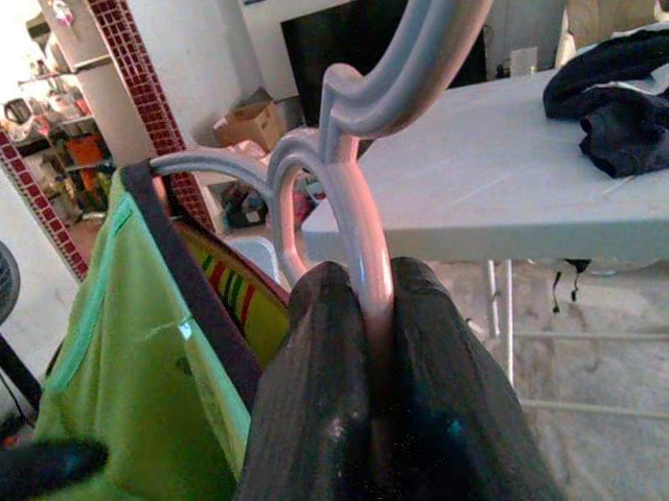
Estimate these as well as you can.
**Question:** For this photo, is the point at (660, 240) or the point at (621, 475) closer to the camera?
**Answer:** Looks like the point at (660, 240).

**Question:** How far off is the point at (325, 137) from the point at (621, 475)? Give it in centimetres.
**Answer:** I'd say 110.3 centimetres.

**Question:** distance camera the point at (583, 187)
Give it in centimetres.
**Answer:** About 46.0 centimetres.

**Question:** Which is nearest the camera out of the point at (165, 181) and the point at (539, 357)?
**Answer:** The point at (165, 181) is closest.

